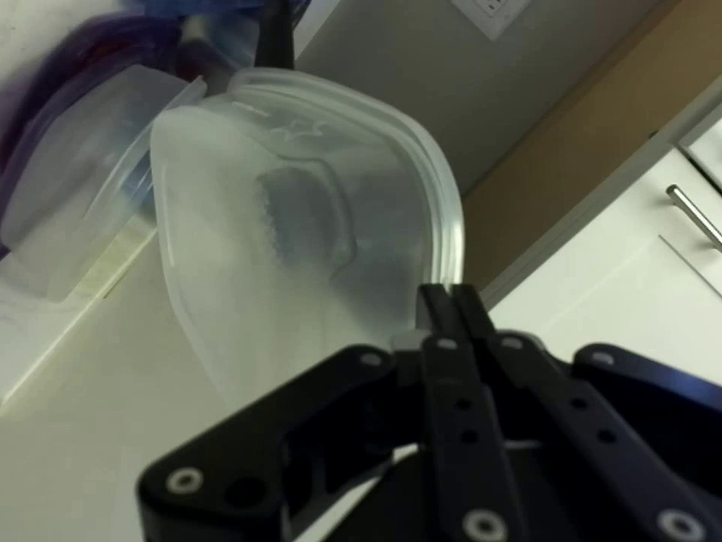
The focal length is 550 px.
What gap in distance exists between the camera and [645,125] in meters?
0.609

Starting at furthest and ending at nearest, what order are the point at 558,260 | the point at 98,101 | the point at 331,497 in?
the point at 558,260, the point at 98,101, the point at 331,497

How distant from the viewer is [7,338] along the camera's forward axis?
0.342 m

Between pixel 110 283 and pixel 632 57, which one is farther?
pixel 632 57

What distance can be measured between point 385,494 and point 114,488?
306 mm

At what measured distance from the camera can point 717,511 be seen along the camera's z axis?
0.078 metres

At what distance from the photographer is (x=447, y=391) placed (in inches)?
3.98

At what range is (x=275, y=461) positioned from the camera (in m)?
0.092

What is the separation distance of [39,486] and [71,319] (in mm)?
118

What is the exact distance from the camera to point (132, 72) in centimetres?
38.6

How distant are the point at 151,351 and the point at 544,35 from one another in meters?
0.676

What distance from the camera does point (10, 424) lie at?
31.3 cm

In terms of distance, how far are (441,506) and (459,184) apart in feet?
2.746

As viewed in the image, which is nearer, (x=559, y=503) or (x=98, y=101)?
(x=559, y=503)

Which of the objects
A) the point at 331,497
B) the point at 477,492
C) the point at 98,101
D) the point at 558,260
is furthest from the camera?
the point at 558,260

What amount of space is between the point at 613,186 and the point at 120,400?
1.676 feet

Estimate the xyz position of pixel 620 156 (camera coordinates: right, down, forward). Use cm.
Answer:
(28.4, -12.6, 61.0)

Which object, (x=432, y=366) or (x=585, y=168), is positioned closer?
(x=432, y=366)

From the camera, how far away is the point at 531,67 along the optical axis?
2.618 ft

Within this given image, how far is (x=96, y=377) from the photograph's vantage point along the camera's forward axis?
0.372m

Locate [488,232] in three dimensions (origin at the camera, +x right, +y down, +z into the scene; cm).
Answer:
(17.2, -5.2, 74.7)

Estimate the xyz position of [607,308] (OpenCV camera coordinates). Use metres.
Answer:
(0.279, 0.042, 0.631)

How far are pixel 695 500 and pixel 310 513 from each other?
0.063 metres
